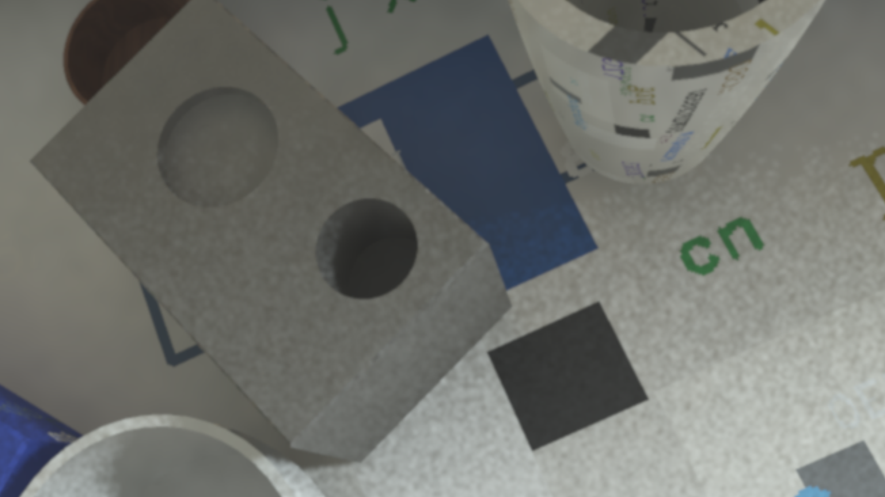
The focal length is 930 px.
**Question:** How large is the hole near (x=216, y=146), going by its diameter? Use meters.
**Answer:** 0.022

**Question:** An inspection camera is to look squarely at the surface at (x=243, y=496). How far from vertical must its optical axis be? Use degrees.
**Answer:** 0

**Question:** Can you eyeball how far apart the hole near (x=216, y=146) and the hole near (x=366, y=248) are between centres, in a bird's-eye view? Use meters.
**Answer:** 0.033

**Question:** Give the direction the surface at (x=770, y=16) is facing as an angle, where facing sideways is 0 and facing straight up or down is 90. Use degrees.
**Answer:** 90

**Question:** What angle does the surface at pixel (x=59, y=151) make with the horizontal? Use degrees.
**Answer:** 0

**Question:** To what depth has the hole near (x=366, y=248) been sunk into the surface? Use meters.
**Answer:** 0.023

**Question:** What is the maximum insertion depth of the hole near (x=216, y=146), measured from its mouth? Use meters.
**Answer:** 0.003

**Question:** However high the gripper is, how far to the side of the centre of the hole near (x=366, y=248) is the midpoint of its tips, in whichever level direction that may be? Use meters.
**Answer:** 0.067

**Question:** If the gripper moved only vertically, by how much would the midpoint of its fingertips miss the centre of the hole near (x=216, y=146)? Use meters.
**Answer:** 0.072

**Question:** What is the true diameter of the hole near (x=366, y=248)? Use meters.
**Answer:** 0.017

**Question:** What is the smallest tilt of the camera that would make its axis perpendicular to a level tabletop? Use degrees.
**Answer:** 18

